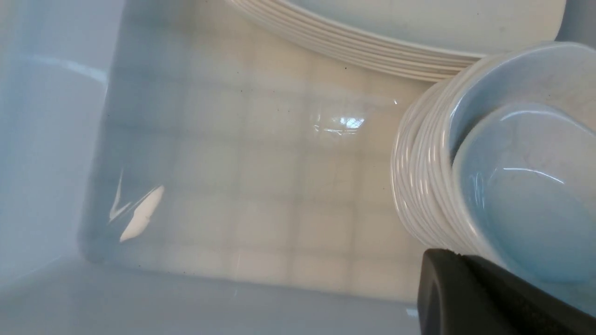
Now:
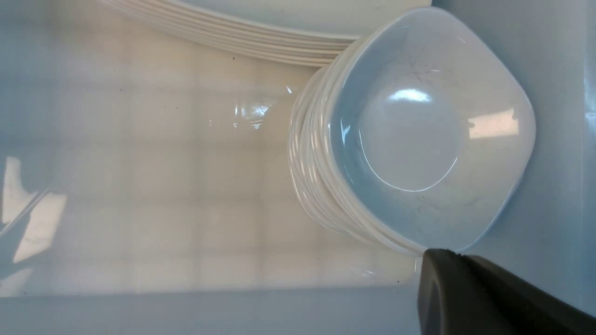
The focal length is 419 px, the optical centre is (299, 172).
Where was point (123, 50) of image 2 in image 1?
[246, 53]
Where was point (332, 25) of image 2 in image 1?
[454, 42]
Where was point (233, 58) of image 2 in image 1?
[345, 68]
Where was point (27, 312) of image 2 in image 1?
[137, 284]
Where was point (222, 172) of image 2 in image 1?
[322, 176]
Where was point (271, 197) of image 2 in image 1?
[366, 205]
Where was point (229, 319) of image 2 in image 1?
[314, 319]
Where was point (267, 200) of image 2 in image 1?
[362, 209]
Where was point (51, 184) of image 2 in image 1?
[172, 170]
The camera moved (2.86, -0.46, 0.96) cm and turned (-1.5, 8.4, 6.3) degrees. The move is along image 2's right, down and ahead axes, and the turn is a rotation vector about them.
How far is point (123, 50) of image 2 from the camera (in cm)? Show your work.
Same point in image 1: (246, 53)
Lens distortion: small
Without the rotation = (246, 53) rotated by (1.5, -8.4, -6.3) degrees = (167, 47)
Parallax in x = 167 - 123 = 44 px
Pixels from centre = 167 - 299 = -132 px
Depth = (focal length · move right - pixels from centre · move ahead) / parallax = (419 · 2.86 - (-132) · 0.96) / 44 = (1198.34 - (-126.72)) / 44 = 1325.06 / 44 = 30.1 cm
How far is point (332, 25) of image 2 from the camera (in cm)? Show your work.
Same point in image 1: (454, 42)
Lens distortion: small
Without the rotation = (454, 42) rotated by (1.5, -8.4, -6.3) degrees = (373, 23)
Parallax in x = 373 - 332 = 41 px
Pixels from centre = 373 - 299 = 74 px
Depth = (focal length · move right - pixels from centre · move ahead) / parallax = (419 · 2.86 - 74 · 0.96) / 41 = (1198.34 - 71.04) / 41 = 1127.3 / 41 = 27.5 cm
